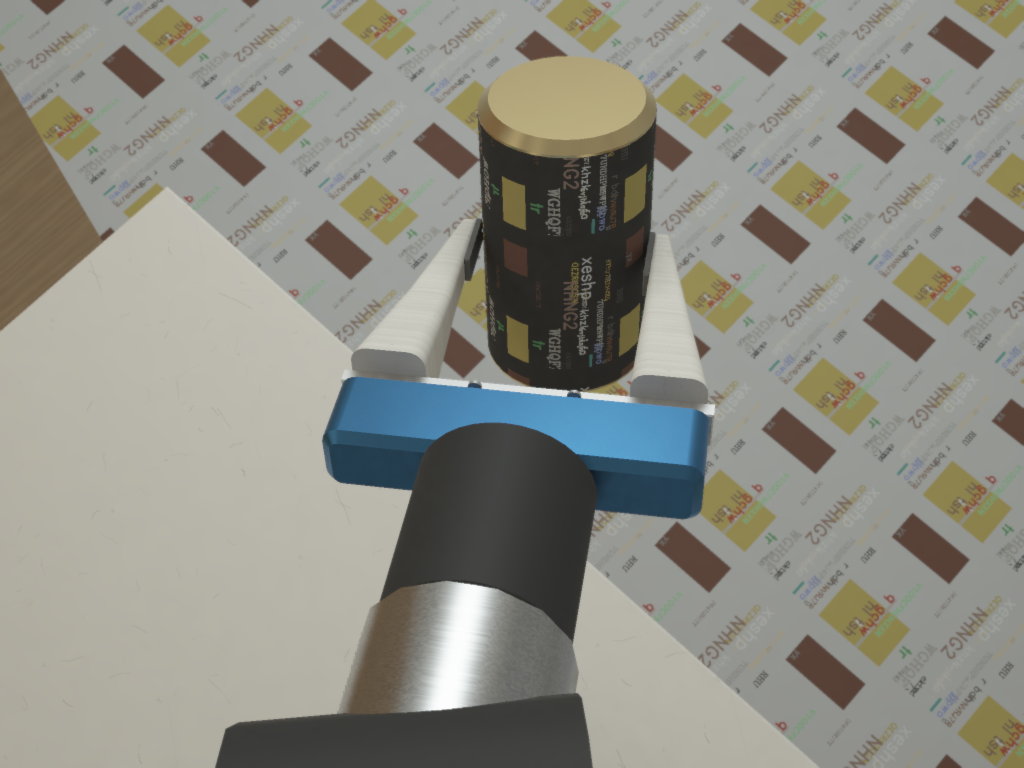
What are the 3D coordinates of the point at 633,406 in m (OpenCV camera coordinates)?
(0.040, 0.007, 0.481)

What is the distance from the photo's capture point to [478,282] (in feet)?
5.463

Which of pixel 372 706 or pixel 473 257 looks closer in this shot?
pixel 372 706

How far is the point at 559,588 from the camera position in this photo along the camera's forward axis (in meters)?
0.420

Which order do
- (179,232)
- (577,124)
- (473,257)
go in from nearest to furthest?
(577,124), (473,257), (179,232)

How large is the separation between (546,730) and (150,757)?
18.57 inches

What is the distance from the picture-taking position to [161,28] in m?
1.797

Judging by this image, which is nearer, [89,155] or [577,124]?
[577,124]

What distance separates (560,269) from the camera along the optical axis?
1.790 ft

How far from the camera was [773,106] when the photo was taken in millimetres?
1747

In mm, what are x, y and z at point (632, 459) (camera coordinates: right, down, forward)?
(38, 24, 462)

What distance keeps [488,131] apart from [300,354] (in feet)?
1.168

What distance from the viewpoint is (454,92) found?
1759mm

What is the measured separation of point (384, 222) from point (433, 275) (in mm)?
1168

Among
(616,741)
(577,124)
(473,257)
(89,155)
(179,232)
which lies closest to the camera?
(577,124)

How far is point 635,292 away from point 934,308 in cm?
116.1

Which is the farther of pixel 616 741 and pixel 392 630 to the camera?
pixel 616 741

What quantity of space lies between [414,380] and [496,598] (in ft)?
0.399

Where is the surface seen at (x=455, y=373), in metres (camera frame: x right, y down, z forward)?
(-0.063, -0.012, 1.624)

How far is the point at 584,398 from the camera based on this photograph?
484 millimetres

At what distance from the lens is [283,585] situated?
80.2cm

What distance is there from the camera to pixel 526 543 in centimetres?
42.0

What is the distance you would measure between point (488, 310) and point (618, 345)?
55mm
